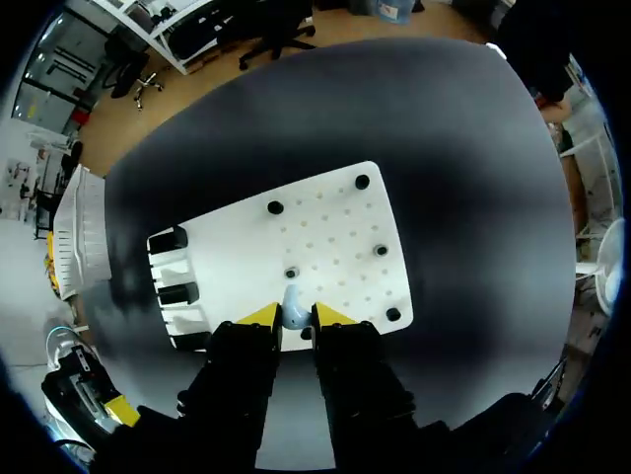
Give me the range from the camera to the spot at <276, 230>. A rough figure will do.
Approx. 19 centimetres
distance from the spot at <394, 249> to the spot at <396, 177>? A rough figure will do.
Approx. 7 centimetres
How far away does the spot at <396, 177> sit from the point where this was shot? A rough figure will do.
Approx. 18 centimetres
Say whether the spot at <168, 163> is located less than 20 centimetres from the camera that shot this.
No
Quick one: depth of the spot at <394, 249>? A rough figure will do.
Approx. 17 centimetres
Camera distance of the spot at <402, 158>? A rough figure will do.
Approx. 18 centimetres
